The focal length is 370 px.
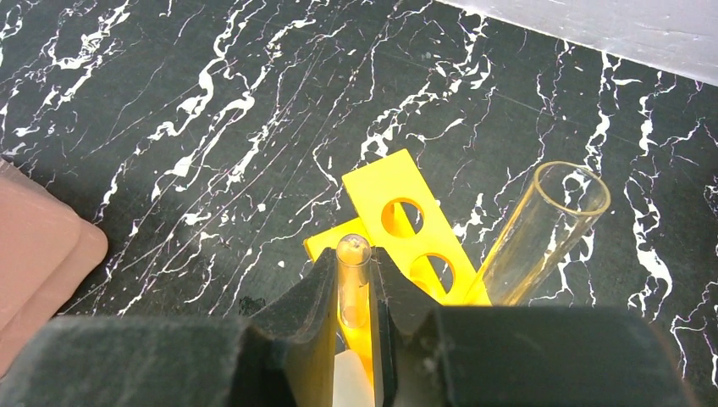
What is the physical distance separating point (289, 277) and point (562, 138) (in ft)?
0.796

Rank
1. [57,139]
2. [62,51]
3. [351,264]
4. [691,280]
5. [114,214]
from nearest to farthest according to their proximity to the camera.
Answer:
1. [351,264]
2. [691,280]
3. [114,214]
4. [57,139]
5. [62,51]

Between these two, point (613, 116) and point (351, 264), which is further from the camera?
point (613, 116)

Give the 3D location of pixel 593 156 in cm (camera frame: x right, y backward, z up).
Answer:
(18.6, -28.9, 4.0)

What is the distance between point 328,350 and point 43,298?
260mm

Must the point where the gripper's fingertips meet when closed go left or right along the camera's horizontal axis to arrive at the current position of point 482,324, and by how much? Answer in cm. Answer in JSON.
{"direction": "right", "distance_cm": 1.9}

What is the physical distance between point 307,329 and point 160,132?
0.311 meters

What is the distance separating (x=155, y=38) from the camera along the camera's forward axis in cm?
35.6

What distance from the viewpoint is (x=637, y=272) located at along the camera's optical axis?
25.7 centimetres

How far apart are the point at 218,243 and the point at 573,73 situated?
13.00 inches

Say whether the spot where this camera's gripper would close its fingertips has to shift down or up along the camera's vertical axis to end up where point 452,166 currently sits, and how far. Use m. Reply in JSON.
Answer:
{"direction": "up", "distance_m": 0.050}

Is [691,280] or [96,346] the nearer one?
[96,346]

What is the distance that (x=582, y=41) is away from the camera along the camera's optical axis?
1.068 feet

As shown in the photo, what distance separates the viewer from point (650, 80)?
0.311 metres

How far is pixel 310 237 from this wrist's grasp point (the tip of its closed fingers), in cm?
12.9

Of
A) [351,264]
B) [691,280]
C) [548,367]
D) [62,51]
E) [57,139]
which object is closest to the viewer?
[548,367]

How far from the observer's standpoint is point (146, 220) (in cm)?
29.0

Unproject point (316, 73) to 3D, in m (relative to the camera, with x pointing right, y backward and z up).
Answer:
(-0.039, -0.331, 0.121)

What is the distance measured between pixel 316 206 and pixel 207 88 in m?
0.156

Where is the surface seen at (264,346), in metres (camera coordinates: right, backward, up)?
(-0.011, -0.042, -0.016)

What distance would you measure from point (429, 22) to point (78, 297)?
0.374 m

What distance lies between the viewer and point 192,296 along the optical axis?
0.268 meters

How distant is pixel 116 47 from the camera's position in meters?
0.354

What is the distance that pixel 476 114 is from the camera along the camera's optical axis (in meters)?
0.308

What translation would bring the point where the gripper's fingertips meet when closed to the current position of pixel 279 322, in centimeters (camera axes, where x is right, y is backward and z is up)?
(-0.8, 7.5, -0.6)

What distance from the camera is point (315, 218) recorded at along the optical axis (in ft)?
0.930

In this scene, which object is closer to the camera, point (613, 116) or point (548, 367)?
point (548, 367)
